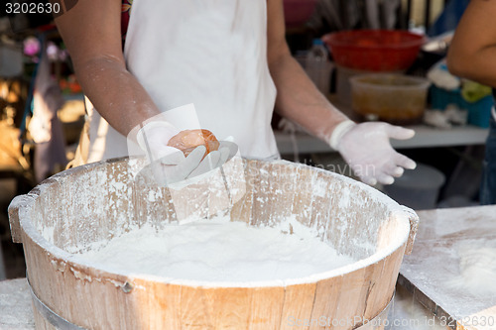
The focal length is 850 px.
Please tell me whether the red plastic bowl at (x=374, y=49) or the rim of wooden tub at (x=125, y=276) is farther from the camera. Comparing the red plastic bowl at (x=374, y=49) with the rim of wooden tub at (x=125, y=276), the object at greater depth is the red plastic bowl.
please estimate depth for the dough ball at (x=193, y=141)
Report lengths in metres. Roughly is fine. The dough ball at (x=193, y=141) sits 1.5 m from the camera.
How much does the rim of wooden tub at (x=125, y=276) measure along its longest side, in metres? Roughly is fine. The longest side of the rim of wooden tub at (x=125, y=276) is approximately 0.6 m.
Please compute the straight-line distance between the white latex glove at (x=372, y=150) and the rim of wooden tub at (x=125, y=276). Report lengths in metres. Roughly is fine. The distance of the white latex glove at (x=372, y=150) from the rim of wooden tub at (x=125, y=276) is about 0.8 m.
